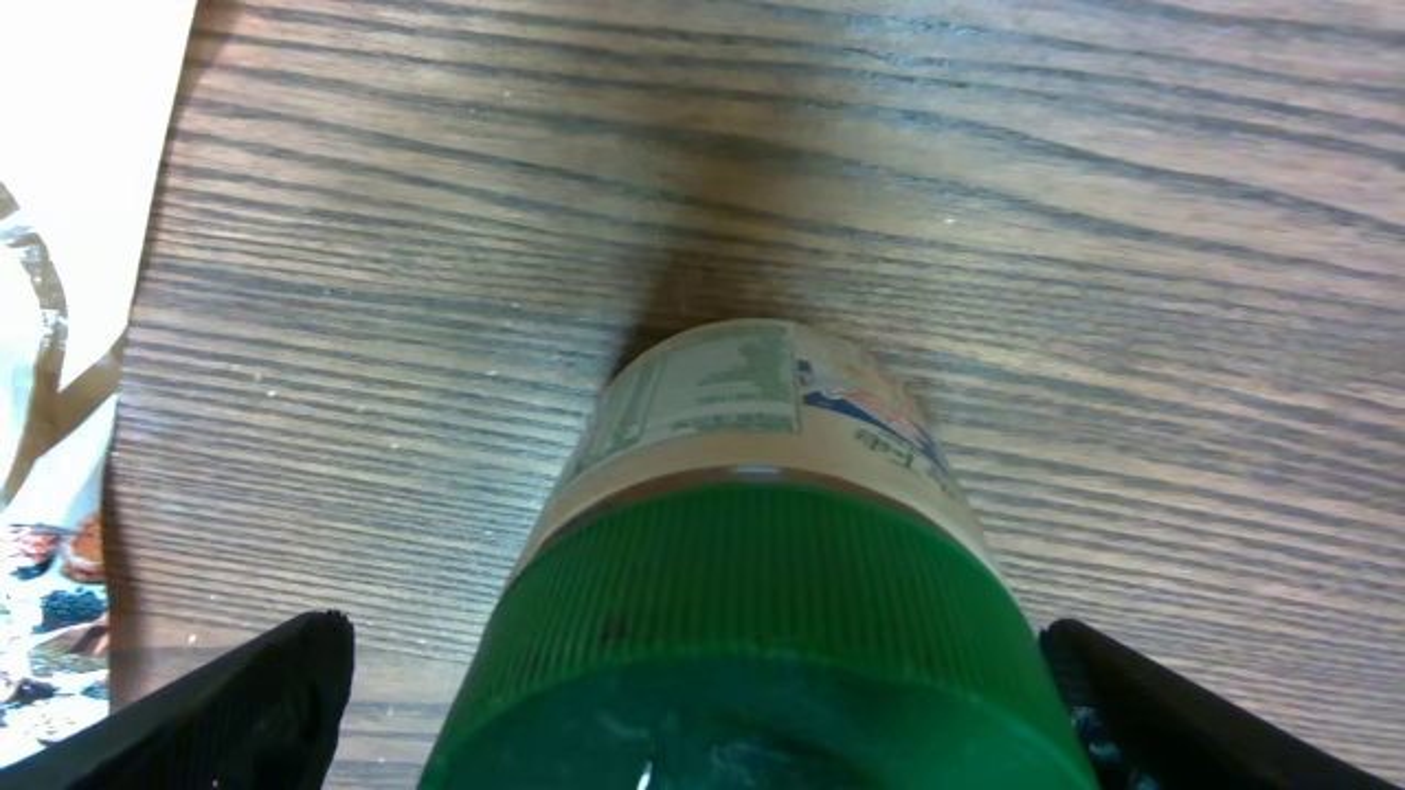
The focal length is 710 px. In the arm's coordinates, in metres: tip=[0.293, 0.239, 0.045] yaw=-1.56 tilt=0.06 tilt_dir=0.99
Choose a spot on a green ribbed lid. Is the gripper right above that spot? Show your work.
Green ribbed lid: pixel (754, 637)
Where the gripper would land: (710, 466)
Gap right in the image ≈ 0.006 m
Gap up in the image ≈ 0.028 m (measured parallel to the ground, though from here the point appears below the landing spot)
Image right, in the arm's axes = (cos(yaw), sin(yaw)) = (cos(-1.56), sin(-1.56)) = (0.011, -1.000)
Image up, in the arm's axes = (-sin(yaw), cos(yaw)) = (1.000, 0.011)
Move = gap right * image right + gap up * image up = 0.006 * (0.011, -1.000) + 0.028 * (1.000, 0.011) = (0.028, -0.006) m
Target = tip + move = (0.293, 0.239) + (0.028, -0.006) = (0.321, 0.233) m
Distance to move = sqrt(0.028^2 + (-0.006)^2) = 0.029 m
Lined up (within 0.02 m)? 0.029 >= 0.02, so no
